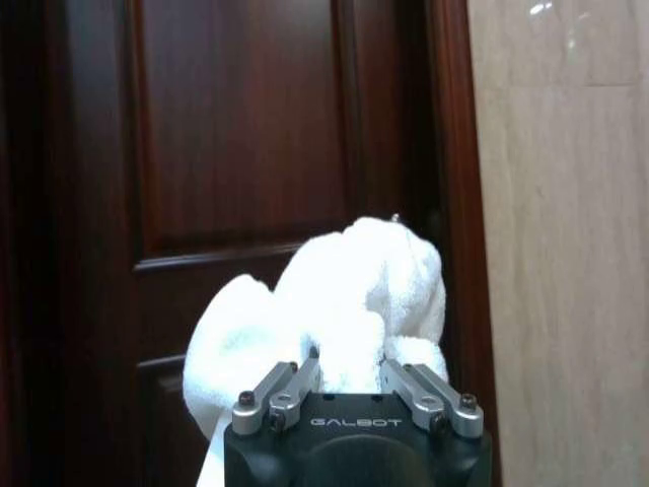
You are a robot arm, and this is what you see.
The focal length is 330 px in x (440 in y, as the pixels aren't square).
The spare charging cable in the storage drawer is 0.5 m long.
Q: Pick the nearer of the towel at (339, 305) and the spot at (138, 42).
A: The towel at (339, 305) sits closer.
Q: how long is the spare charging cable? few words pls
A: 0.5 m long
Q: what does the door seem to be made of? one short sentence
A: It looks like dark, reddish-brown wood.
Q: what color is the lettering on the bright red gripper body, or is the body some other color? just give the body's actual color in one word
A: Black
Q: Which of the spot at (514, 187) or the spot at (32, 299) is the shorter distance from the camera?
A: It's the spot at (32, 299).
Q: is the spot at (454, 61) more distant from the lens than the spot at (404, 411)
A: Yes.
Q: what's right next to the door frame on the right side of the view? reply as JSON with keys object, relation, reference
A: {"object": "beige wall", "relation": "next to", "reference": "door frame"}
